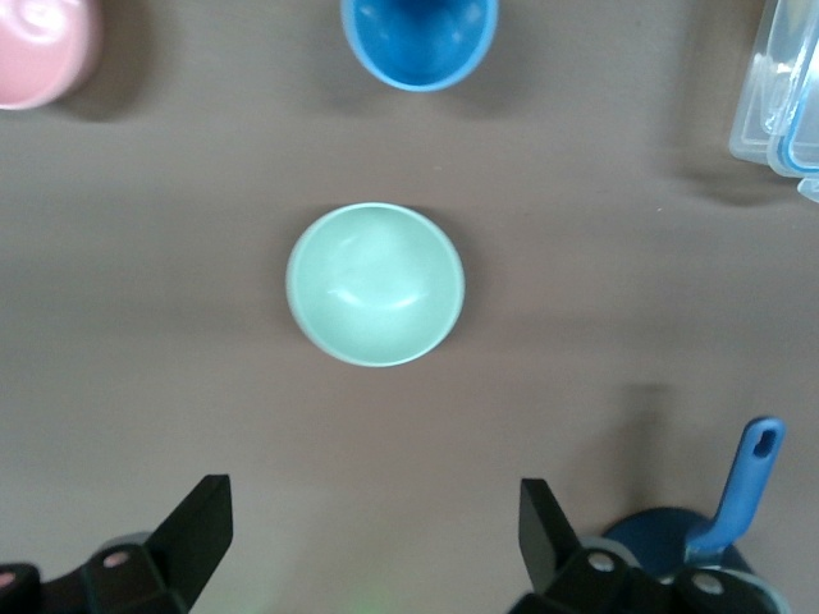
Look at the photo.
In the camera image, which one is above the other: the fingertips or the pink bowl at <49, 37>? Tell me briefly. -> The pink bowl at <49, 37> appears above the fingertips in the camera image.
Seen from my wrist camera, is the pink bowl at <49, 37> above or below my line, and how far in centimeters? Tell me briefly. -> About 23.6 cm up.
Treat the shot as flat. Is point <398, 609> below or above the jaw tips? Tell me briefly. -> Point <398, 609> appears below the jaw tips in the shot.
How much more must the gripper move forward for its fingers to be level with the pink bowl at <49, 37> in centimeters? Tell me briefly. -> The pink bowl at <49, 37>: 23.1 cm.
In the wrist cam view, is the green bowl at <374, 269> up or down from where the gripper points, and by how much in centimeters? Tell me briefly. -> About 6.3 cm up.
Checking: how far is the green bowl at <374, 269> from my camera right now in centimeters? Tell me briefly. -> 43.2 cm.
